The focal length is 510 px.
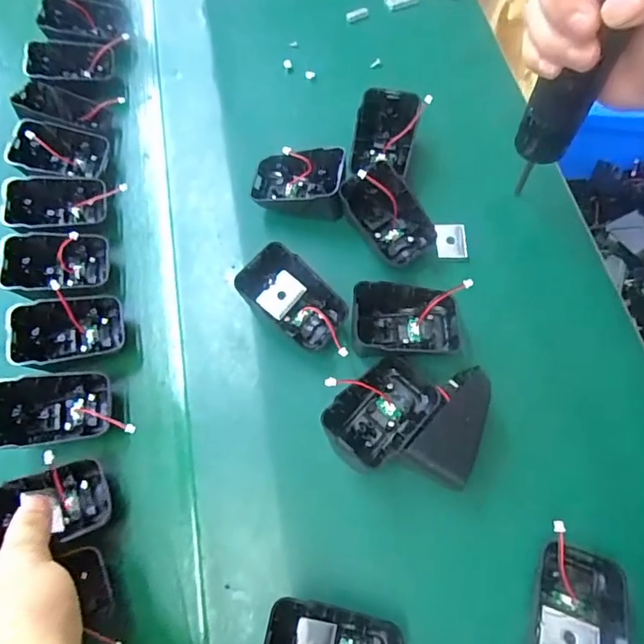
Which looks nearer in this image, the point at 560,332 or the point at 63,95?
the point at 560,332

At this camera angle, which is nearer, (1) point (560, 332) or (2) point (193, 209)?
(1) point (560, 332)

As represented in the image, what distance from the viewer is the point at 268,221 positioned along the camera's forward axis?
381 mm

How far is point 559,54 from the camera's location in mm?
261

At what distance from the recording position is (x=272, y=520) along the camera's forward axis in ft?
0.988

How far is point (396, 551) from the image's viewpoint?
0.300 meters

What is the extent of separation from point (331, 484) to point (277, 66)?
34.8 centimetres

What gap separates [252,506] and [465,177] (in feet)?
0.935

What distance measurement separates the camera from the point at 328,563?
0.966ft

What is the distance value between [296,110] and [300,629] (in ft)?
1.204

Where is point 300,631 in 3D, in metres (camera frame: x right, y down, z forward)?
(-0.011, 0.156, 0.254)

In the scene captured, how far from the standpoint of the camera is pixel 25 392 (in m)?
0.321

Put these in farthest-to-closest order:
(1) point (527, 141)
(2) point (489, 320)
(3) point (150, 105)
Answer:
(3) point (150, 105) → (2) point (489, 320) → (1) point (527, 141)

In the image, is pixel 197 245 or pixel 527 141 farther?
pixel 197 245

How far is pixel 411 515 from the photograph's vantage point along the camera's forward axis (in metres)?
0.308

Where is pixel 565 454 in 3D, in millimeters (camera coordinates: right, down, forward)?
(153, 84, 318)

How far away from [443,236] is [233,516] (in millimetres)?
233

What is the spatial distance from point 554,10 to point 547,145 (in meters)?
0.086

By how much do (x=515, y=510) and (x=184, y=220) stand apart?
30.0 cm

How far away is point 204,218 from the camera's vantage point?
0.380 m

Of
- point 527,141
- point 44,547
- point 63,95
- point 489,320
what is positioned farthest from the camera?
point 63,95

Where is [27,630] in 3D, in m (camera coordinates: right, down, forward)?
(-0.127, 0.133, 0.218)

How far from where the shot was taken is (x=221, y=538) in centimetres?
29.4
